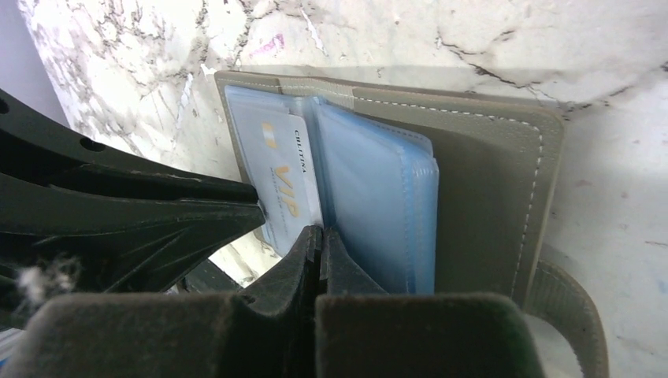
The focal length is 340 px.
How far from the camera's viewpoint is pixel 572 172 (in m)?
0.09

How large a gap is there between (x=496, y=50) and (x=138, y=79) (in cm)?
26.7

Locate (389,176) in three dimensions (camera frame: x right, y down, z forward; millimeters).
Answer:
(16, -4, 103)

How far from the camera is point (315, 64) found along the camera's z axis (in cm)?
13.2

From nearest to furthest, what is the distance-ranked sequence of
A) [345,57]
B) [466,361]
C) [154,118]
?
[466,361] → [345,57] → [154,118]

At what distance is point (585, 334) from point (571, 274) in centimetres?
1.8

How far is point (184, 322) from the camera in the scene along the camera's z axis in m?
0.03

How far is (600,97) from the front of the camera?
76 millimetres

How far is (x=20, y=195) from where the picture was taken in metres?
0.12

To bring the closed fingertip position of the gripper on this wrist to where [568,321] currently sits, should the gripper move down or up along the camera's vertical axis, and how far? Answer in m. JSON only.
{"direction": "down", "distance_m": 0.020}

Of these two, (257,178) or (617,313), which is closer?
(617,313)

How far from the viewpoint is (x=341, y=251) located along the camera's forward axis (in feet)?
0.36

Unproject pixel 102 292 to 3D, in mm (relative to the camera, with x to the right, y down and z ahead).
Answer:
(-99, 43, 143)

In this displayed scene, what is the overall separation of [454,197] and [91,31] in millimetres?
343

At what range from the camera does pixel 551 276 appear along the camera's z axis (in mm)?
99

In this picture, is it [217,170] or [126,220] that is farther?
[217,170]

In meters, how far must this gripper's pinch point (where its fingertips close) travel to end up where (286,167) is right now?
0.03

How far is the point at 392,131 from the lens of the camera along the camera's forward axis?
107 millimetres

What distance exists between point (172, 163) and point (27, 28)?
15.64 inches

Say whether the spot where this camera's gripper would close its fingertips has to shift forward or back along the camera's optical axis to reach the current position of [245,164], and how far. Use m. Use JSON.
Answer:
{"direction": "forward", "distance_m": 0.034}

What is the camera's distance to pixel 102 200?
134 mm

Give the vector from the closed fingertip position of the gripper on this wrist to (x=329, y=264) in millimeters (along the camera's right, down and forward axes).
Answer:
(3, 2, -52)

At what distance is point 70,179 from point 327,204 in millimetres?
107

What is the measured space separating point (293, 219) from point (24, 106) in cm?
11.8

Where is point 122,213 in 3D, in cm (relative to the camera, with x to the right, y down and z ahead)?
(-8.5, 0.9, 13.5)

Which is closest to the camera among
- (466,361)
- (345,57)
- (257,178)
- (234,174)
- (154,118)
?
(466,361)

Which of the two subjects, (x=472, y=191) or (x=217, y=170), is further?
(x=217, y=170)
